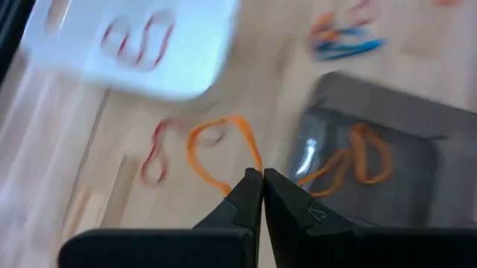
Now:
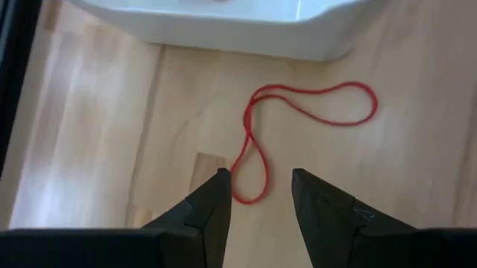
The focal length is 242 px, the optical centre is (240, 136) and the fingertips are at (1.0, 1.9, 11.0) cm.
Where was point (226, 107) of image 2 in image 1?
[143, 130]
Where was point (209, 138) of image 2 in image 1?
[131, 147]
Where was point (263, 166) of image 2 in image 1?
[162, 164]
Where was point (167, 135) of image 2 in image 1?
[105, 144]
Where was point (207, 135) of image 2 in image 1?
[131, 145]
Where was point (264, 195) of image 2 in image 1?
[161, 180]
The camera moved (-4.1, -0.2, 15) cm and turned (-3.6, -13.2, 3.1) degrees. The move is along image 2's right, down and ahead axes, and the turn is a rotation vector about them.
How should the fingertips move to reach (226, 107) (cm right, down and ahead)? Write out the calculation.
Same point in image 1: (143, 130)
Lens distortion: small
With the camera's turn undone = (143, 130) rotated by (3.6, 13.2, -3.1) degrees = (202, 119)
Shift in x = 202 − 226 = -24 px
Pixels from centre = 202 − 240 = -38 px
Depth = (focal length × move right − pixels from centre × move ahead) ÷ shift = (242 × (-4.1) − (-38) × 15) ÷ (-24) = (-992.2 − (-570)) ÷ (-24) = -422.2 ÷ (-24) = 17.6 cm
Right of the camera = (x − centre x) × depth ÷ focal length = (226 − 240) × 17.6 ÷ 242 = -1.0 cm
Down from the camera = (y − centre y) × depth ÷ focal length = (107 − 136) × 17.6 ÷ 242 = -2.1 cm
Offset = (right, down, depth) − fingertips = (-1.0, -2.1, 17.6) − (1.0, 1.9, 11.0) = (-2.0, -4.0, 6.6) cm
Is that point where the fingertips would close? no
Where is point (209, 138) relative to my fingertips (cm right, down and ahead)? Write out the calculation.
Same point in image 1: (131, 147)
Lens distortion: small
With the camera's turn undone = (131, 147) rotated by (3.6, 13.2, -3.1) degrees = (193, 136)
Shift in x = 193 − 209 = -16 px
Pixels from centre = 193 − 240 = -47 px
Depth = (focal length × move right − pixels from centre × move ahead) ÷ shift = (242 × (-4.1) − (-47) × 15) ÷ (-16) = (-992.2 − (-705)) ÷ (-16) = -287.2 ÷ (-16) = 17.9 cm
Right of the camera = (x − centre x) × depth ÷ focal length = (209 − 240) × 17.9 ÷ 242 = -2.3 cm
Down from the camera = (y − centre y) × depth ÷ focal length = (138 − 136) × 17.9 ÷ 242 = 0.1 cm
Offset = (right, down, depth) − fingertips = (-2.3, 0.1, 17.9) − (1.0, 1.9, 11.0) = (-3.3, -1.8, 6.9) cm
Is that point where the fingertips would close? no
